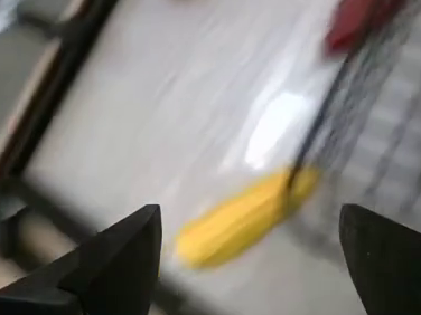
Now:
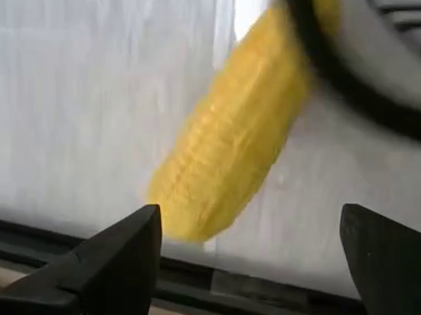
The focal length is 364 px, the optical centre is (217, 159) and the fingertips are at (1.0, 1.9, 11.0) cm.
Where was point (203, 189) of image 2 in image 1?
[214, 240]
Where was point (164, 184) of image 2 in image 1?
[192, 230]
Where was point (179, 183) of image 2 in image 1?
[205, 232]
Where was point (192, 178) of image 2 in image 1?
[212, 232]
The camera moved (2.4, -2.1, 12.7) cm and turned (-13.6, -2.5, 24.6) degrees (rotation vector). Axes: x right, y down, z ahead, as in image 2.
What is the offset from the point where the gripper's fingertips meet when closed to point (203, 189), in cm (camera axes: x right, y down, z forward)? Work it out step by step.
Same point in image 1: (214, 240)
Lens distortion: small
With the camera's turn undone = (214, 240) rotated by (13.6, 2.5, -24.6) degrees = (245, 146)
Disparity in y = 146 - 189 = -43 px
Pixels from centre = 146 - 159 = -13 px
Depth = (focal length · move down - pixels from centre · move ahead) / disparity = (364 · (-2.1) - (-13) · 12.7) / (-43) = (-764.4 - (-165.1)) / (-43) = -599.3 / (-43) = 13.9 cm
Right of the camera = (x - centre x) · depth / focal length = (203 - 217) · 13.9 / 364 = -0.5 cm
Down from the camera = (y - centre y) · depth / focal length = (189 - 159) · 13.9 / 364 = 1.1 cm
From the fingertips = (right, down, depth) - fingertips = (-0.5, 1.1, 13.9) - (1.0, 1.9, 11.0) = (-1.5, -0.8, 2.9) cm
Would the fingertips close on that exact spot? no
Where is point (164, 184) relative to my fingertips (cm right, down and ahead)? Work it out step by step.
Same point in image 1: (192, 230)
Lens distortion: small
With the camera's turn undone = (192, 230) rotated by (13.6, 2.5, -24.6) degrees = (221, 146)
Disparity in x = 221 - 164 = 57 px
Pixels from centre = 221 - 217 = 4 px
Depth = (focal length · move right - pixels from centre · move ahead) / disparity = (364 · 2.4 - 4 · 12.7) / 57 = (873.6 - 50.8) / 57 = 822.8 / 57 = 14.4 cm
Right of the camera = (x - centre x) · depth / focal length = (164 - 217) · 14.4 / 364 = -2.1 cm
Down from the camera = (y - centre y) · depth / focal length = (184 - 159) · 14.4 / 364 = 1.0 cm
From the fingertips = (right, down, depth) - fingertips = (-2.1, 1.0, 14.4) - (1.0, 1.9, 11.0) = (-3.1, -0.9, 3.4) cm
Would the fingertips close on that exact spot? no
